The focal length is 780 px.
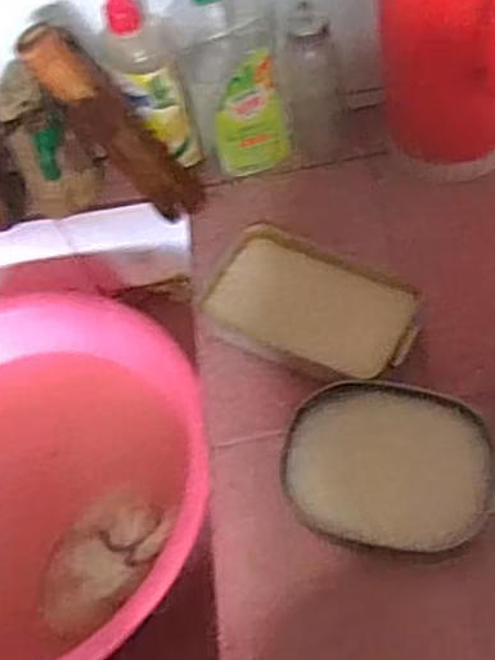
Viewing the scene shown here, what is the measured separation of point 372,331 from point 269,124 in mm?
242

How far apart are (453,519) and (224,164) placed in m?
0.43

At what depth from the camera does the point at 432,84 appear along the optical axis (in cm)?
72.6

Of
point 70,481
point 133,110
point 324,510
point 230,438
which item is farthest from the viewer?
point 70,481

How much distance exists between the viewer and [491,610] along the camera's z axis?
1.901 feet

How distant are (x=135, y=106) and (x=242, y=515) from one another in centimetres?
40.3

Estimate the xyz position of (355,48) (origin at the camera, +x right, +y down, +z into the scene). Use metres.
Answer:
(0.109, -0.283, 0.771)

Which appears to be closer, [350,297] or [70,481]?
[350,297]

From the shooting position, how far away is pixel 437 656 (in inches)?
22.88

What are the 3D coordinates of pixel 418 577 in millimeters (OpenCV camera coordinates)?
(134, 192, 604)

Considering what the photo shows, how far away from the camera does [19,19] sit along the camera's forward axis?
0.78 meters

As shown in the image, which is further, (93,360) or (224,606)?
(93,360)

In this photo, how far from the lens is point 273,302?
726 millimetres

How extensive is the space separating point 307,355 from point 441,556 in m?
0.20

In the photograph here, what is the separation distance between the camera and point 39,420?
0.82 meters

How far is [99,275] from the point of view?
0.98 m

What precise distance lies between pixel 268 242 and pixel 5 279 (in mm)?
355

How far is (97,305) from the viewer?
1002mm

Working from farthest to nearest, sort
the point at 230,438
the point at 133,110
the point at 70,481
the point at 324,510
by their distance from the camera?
the point at 70,481
the point at 133,110
the point at 230,438
the point at 324,510

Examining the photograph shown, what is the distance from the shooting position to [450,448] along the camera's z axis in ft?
2.05

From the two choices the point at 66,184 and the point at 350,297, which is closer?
the point at 350,297

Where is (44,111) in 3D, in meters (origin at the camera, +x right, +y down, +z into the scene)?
(-0.177, -0.195, 0.721)

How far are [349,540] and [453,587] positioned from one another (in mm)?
88
